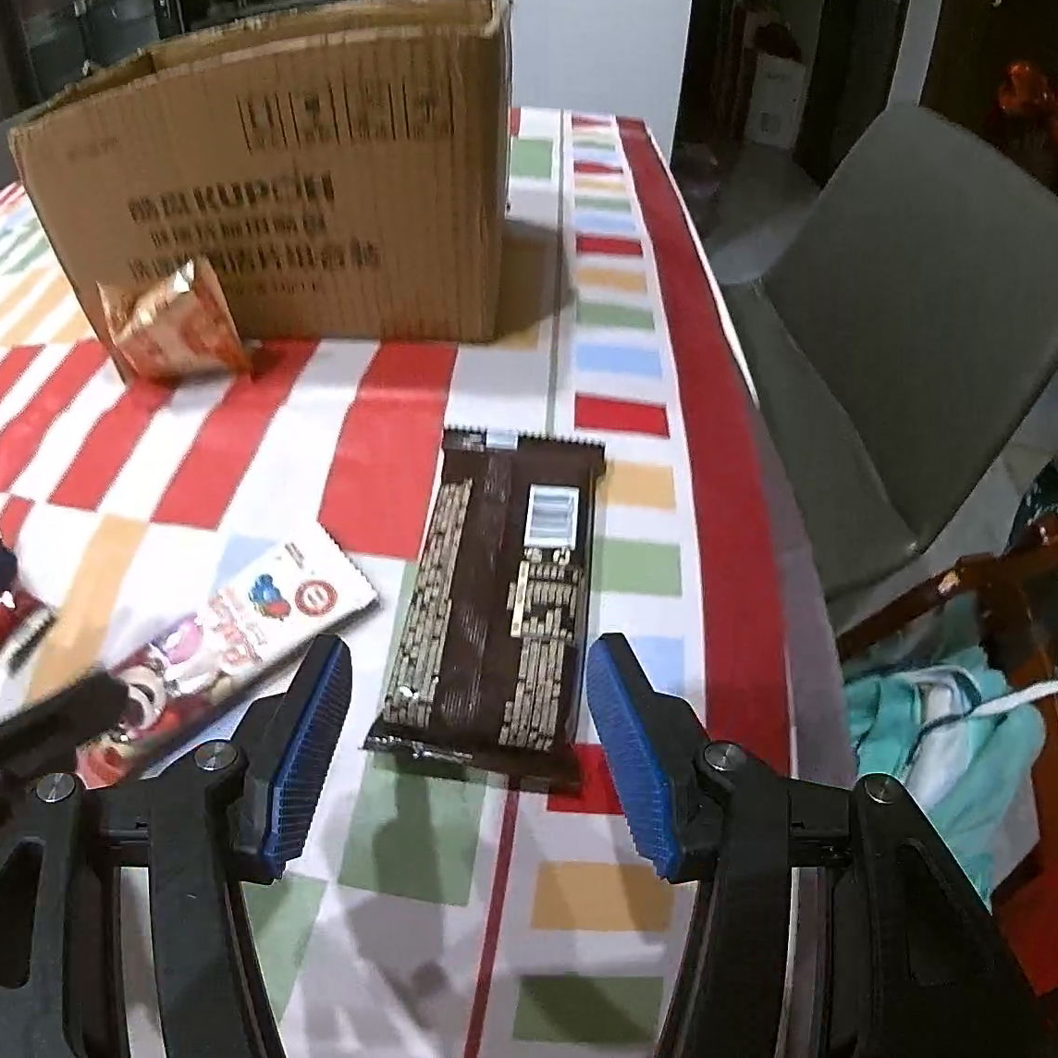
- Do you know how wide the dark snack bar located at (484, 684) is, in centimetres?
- 5.4 cm
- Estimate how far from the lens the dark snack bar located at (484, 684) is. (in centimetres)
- 15.6 cm
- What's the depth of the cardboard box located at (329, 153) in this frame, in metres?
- 0.184 m
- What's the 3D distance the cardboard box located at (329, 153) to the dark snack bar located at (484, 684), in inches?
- 7.6 in
